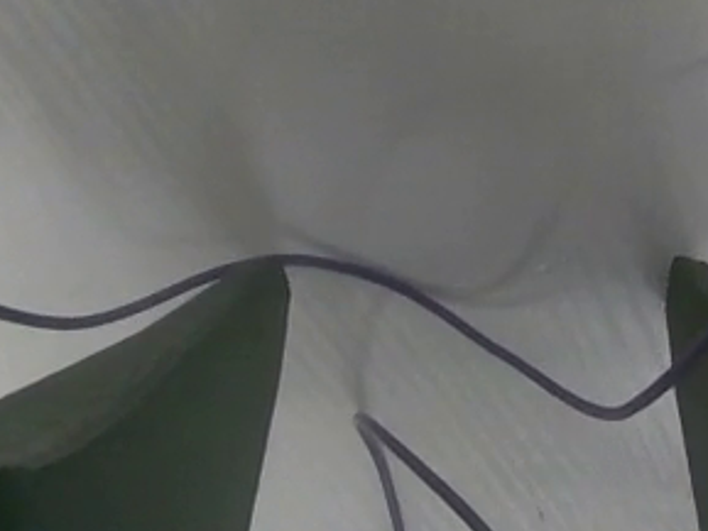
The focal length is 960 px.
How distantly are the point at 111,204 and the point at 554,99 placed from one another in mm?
76

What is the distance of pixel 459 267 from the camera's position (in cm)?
16.0

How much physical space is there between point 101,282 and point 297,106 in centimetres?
5.0

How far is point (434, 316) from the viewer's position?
0.542 feet

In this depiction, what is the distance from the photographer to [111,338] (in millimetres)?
178

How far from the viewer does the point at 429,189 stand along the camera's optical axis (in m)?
0.153

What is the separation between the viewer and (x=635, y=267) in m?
0.153

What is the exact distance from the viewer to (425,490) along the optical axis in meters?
0.186

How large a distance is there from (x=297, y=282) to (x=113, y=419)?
3.08 inches

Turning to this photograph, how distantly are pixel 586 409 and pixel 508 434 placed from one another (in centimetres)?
1.5

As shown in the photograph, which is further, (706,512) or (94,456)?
(706,512)

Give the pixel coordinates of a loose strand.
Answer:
(537, 375)

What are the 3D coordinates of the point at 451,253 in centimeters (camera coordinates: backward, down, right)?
(-15.9, -0.2, 1.7)

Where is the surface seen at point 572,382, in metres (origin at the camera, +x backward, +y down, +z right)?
(-0.167, 0.020, 0.039)

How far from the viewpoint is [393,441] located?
18.2cm

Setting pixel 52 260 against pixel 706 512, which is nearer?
pixel 706 512

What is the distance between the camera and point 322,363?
17.4 centimetres

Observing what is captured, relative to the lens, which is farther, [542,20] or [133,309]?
[133,309]
